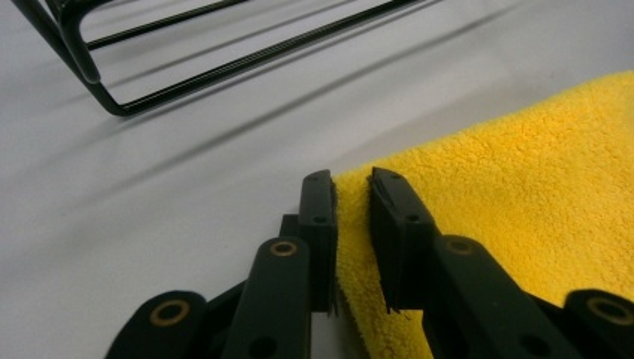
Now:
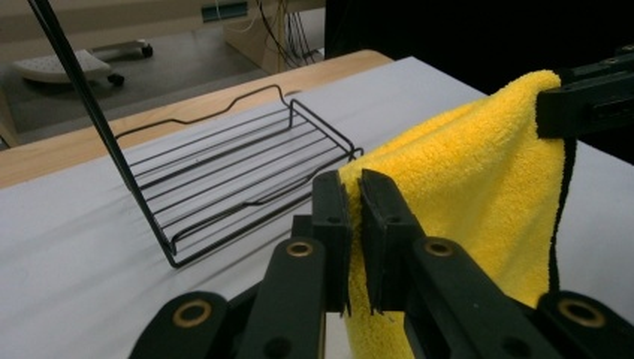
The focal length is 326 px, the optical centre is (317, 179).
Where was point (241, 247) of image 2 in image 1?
[272, 89]
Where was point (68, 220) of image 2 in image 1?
out of view
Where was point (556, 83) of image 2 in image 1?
moved
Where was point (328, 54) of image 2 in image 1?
out of view
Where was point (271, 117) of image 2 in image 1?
out of view
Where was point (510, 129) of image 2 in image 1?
moved
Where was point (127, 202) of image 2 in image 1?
out of view
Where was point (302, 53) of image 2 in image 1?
out of view
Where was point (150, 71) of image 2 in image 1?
out of view
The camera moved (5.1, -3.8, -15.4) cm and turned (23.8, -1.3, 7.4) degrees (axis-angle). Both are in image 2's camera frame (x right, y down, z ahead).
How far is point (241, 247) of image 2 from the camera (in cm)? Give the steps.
Same point in image 1: (272, 89)
Lens distortion: small
With the camera's turn undone = (272, 89) rotated by (-23.8, 1.3, -7.4) degrees = (278, 233)
Parallax in x = 278 - 241 = 37 px
Pixels from centre = 278 - 317 = -39 px
Depth = (focal length × move right - pixels from centre × move ahead) / parallax = (326 × 5.1 - (-39) × (-15.4)) / 37 = (1662.6 - 600.6) / 37 = 1062 / 37 = 28.7 cm
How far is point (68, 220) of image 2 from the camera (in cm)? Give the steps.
Same point in image 1: out of view, so can't triangulate
Depth by eye ≈ 29.2 cm
